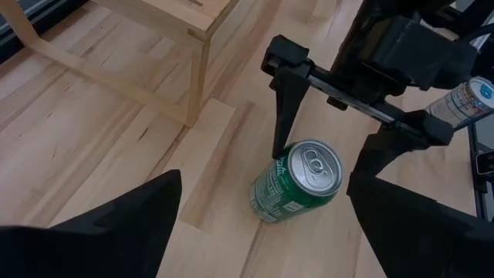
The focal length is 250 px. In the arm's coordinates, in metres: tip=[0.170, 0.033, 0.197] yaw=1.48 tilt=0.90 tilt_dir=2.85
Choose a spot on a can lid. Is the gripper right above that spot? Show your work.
Can lid: pixel (314, 162)
Where the gripper would land: (215, 248)
Offset right in the picture ≈ 0.071 m
Offset up in the picture ≈ 0.059 m
Picture right, in the arm's axes = (cos(yaw), sin(yaw)) = (cos(1.48), sin(1.48)) = (0.091, 0.996)
Picture up, in the arm's axes = (-sin(yaw), cos(yaw)) = (-0.996, 0.091)
Move = offset right × picture right + offset up × picture up = 0.071 × (0.091, 0.996) + 0.059 × (-0.996, 0.091) = (-0.052, 0.076) m
New position = tip + move = (0.170, 0.033) + (-0.052, 0.076) = (0.118, 0.109) m
Distance to move = √((-0.052)² + 0.076²) = 0.092 m
Lined up (within 0.02 m)? 0.092 ≥ 0.02, so no
